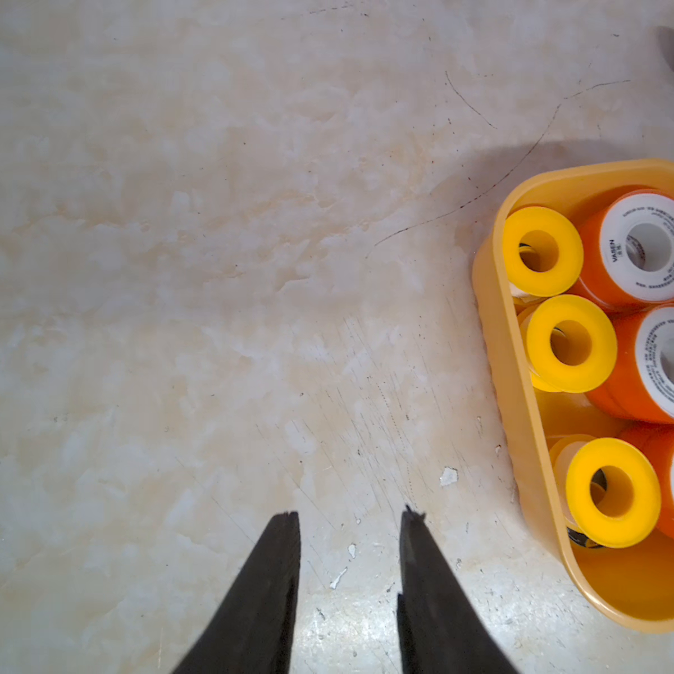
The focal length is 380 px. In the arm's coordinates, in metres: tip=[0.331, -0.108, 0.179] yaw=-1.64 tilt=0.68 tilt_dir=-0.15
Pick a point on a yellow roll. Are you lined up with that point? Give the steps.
Yellow roll: at (567, 331)
Where the gripper would land if lowered vertically: (324, 457)
Offset right in the picture ≈ 0.156 m
Offset up in the picture ≈ 0.077 m
Picture right, in the arm's axes = (cos(yaw), sin(yaw)) = (cos(-1.64), sin(-1.64)) = (-0.069, -0.998)
Picture up, in the arm's axes = (-sin(yaw), cos(yaw)) = (0.998, -0.069)
Move = offset right * picture right + offset up * picture up = 0.156 * (-0.069, -0.998) + 0.077 * (0.998, -0.069) = (0.066, -0.161) m
Goal = tip + move = (0.331, -0.108) + (0.066, -0.161) = (0.397, -0.269) m
Distance to move = sqrt(0.066^2 + (-0.161)^2) = 0.174 m
Lined up (within 0.02 m)? 0.174 >= 0.02, so no
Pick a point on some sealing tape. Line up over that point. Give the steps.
Sealing tape: at (641, 240)
Where the gripper would land if lowered vertically: (324, 457)
Offset right in the picture ≈ 0.211 m
Offset up in the picture ≈ 0.135 m
Picture right, in the arm's axes = (cos(yaw), sin(yaw)) = (cos(-1.64), sin(-1.64)) = (-0.069, -0.998)
Picture up, in the arm's axes = (-sin(yaw), cos(yaw)) = (0.998, -0.069)
Move = offset right * picture right + offset up * picture up = 0.211 * (-0.069, -0.998) + 0.135 * (0.998, -0.069) = (0.120, -0.220) m
Goal = tip + move = (0.331, -0.108) + (0.120, -0.220) = (0.451, -0.328) m
Distance to move = sqrt(0.120^2 + (-0.220)^2) = 0.251 m
Lined up before the move (within 0.02 m)? 0.251 >= 0.02, so no
